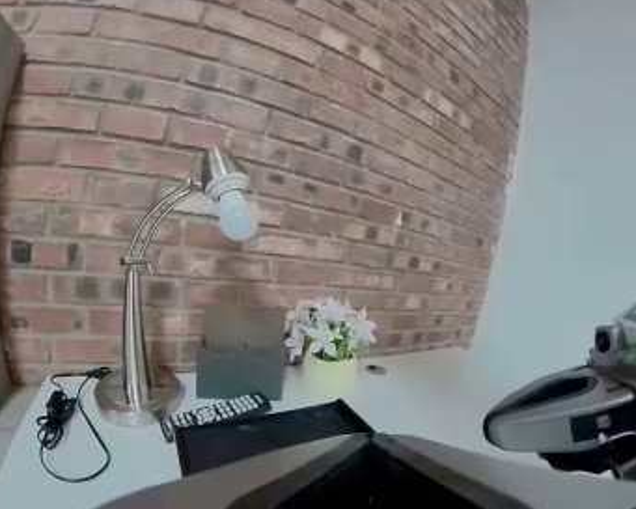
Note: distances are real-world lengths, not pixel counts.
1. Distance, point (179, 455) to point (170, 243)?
Roughly 14.7 inches.
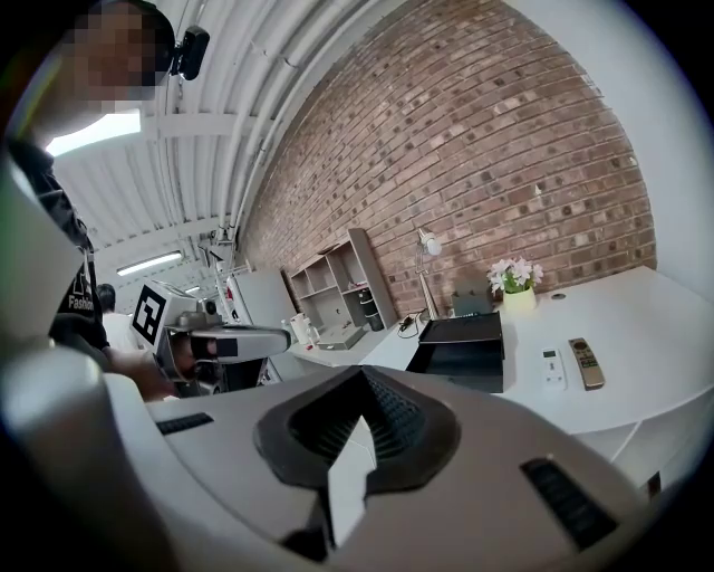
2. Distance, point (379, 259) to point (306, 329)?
Roughly 29.8 inches.
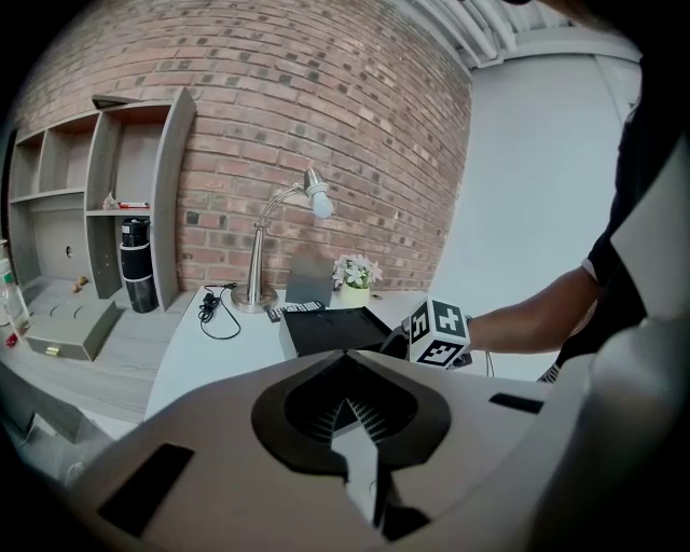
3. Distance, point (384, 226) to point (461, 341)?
Roughly 25.1 inches.
